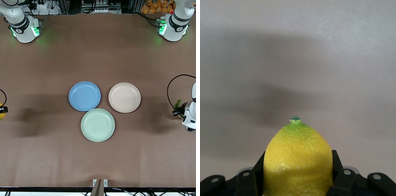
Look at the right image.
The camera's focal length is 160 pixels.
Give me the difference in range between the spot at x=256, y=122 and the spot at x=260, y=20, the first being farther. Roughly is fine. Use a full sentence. The extra depth of the spot at x=256, y=122 over the spot at x=260, y=20 is 63 mm.
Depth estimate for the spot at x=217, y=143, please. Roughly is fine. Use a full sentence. Along the camera's viewing axis, the spot at x=217, y=143 is 339 mm out.
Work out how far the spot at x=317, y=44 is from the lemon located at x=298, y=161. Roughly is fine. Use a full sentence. The spot at x=317, y=44 and the lemon located at x=298, y=161 sit about 198 mm from each other.
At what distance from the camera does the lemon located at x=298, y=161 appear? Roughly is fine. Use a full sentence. The estimated depth of the lemon located at x=298, y=161 from the camera is 108 mm.
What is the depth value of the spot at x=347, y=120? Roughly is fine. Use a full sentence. Judging by eye, the spot at x=347, y=120 is 295 mm from the camera.
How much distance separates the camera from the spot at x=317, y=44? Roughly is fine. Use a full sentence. The spot at x=317, y=44 lies at roughly 255 mm from the camera.
